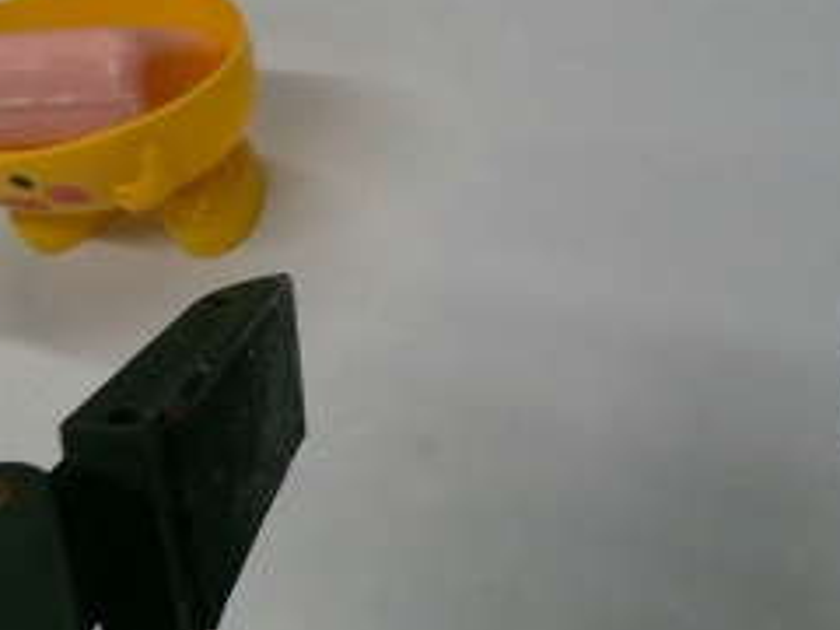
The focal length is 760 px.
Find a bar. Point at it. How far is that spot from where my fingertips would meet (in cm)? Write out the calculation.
Where the fingertips would meet: at (573, 337), depth: about 11.2 cm
Bar: at (19, 85), depth: about 18.4 cm
Ahead = object depth - fingertip depth = 18.4 - 11.2 = 7.2 cm
Right of the fingertips: about -12.9 cm
Down from the fingertips: about -5.7 cm
Straight-line distance = sqrt(ahead^2 + right^2 + down^2) = sqrt(7.2^2 + (-12.9)^2 + (-5.7)^2) = 15.8 cm
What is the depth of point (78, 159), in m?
0.186
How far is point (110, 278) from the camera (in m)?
0.236
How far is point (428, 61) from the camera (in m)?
0.263
